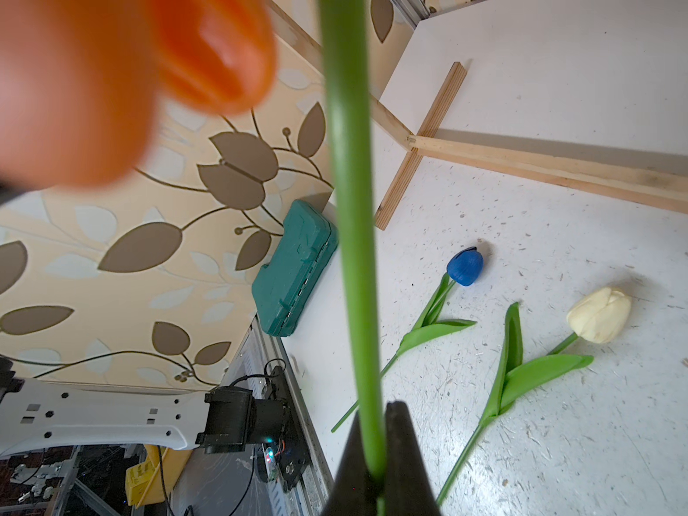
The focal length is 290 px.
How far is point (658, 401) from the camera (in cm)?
20.6
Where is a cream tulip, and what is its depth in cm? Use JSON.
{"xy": [598, 314], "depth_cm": 21.9}
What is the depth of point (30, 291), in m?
0.539
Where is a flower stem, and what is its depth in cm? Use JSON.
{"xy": [569, 340], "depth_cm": 24.1}
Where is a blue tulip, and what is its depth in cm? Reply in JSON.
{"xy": [464, 267], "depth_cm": 31.9}
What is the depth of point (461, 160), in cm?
38.4
